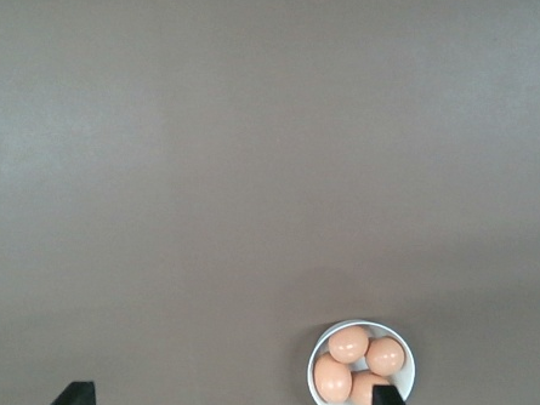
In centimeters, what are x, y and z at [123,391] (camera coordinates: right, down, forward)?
(-17.6, 22.6, 55.0)

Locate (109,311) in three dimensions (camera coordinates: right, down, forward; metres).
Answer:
(-0.188, 0.128, 0.544)

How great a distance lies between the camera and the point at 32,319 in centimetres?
54.3

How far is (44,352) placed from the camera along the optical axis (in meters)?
0.55

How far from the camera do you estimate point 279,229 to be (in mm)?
541

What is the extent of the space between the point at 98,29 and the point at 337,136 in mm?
289

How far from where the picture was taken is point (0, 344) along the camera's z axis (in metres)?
0.54

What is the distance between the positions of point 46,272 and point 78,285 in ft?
0.13

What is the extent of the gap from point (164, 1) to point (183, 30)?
0.04 metres

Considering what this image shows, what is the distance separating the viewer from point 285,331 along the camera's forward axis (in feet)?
1.80

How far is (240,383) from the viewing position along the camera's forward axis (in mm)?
552

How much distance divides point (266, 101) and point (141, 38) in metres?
0.15

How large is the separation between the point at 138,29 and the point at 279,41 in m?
0.16

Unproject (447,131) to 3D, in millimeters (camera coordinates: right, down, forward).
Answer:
(201, -80, 536)

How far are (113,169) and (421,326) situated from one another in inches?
15.86

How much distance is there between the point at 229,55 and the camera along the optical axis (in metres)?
0.53

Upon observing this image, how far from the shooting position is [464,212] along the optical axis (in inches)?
21.38

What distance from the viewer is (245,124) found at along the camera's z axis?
1.746ft
